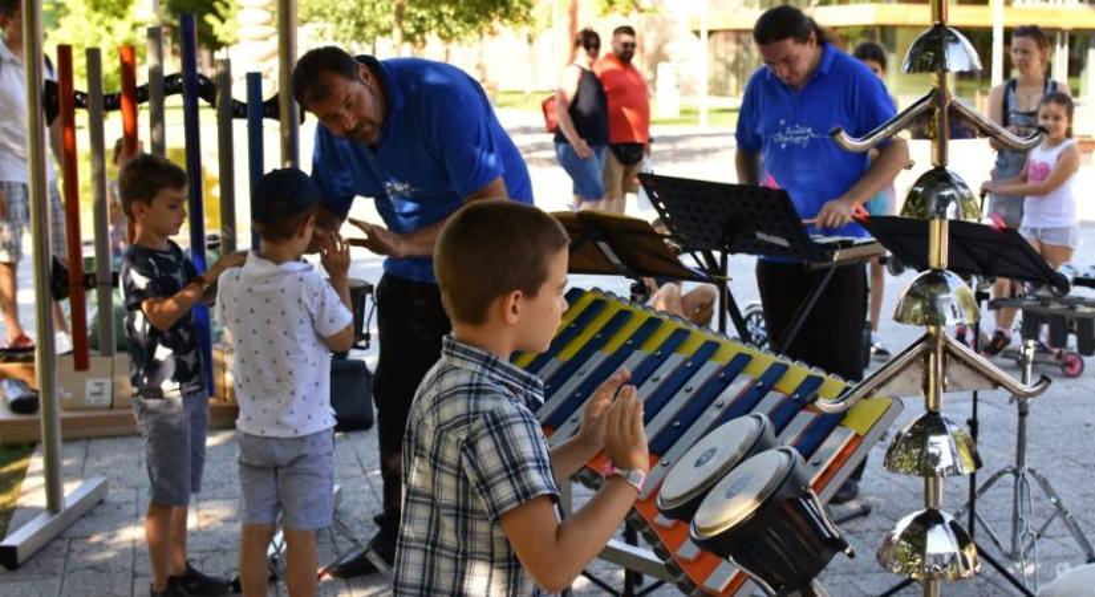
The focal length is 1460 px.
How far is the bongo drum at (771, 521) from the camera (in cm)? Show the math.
Opposite edges: (705, 496), (817, 596)
Physical span ≈ 22.8 cm
Span in pixels = √((817 - 705)² + (596 - 496)²) = 150 px
Depth = focal length × physical span / span in pixels = 1460 × 22.8 / 150 = 221.9 cm
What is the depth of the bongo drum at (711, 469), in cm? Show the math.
Opposite edges: (659, 511), (767, 416)
Physical span ≈ 23.8 cm
Span in pixels = √((767 - 659)² + (511 - 416)²) = 144 px
Depth = focal length × physical span / span in pixels = 1460 × 23.8 / 144 = 241.3 cm
